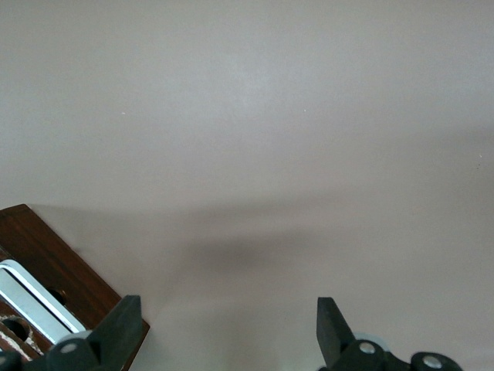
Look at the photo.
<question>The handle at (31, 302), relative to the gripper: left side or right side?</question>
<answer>left</answer>
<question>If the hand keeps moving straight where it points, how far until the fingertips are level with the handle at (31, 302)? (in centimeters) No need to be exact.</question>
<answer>26 cm</answer>
